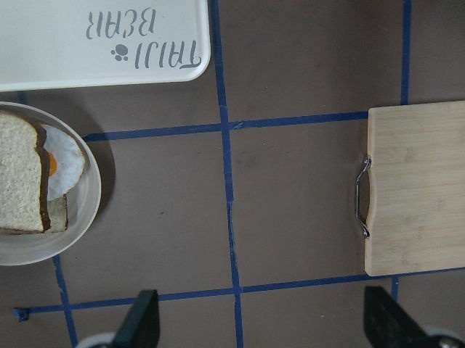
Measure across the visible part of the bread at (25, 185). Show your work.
Actual span ≈ 13.4 cm
Endpoints: (25, 118), (25, 230)
Span in the image = 230 − 118 = 112 px
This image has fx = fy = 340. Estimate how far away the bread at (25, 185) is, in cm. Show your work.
Depth = focal length × actual span / span in the image = 340 × 13.4 / 112 = 40.7 cm
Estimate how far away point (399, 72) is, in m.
0.428
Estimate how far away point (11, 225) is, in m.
0.401
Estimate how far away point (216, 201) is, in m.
0.454
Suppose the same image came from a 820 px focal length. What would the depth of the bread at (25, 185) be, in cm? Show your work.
Depth = focal length × actual span / span in the image = 820 × 13.4 / 112 = 98.1 cm
